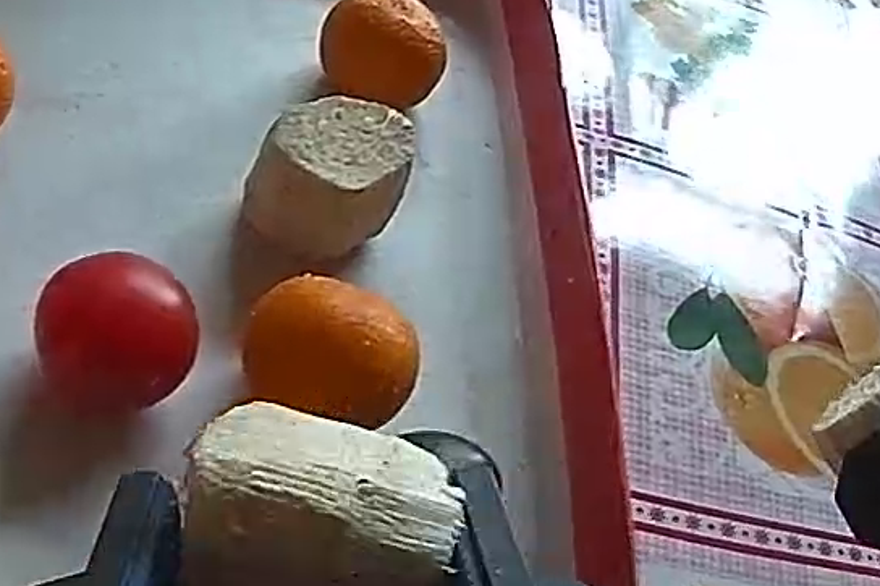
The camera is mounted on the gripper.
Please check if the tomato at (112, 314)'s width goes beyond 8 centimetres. No
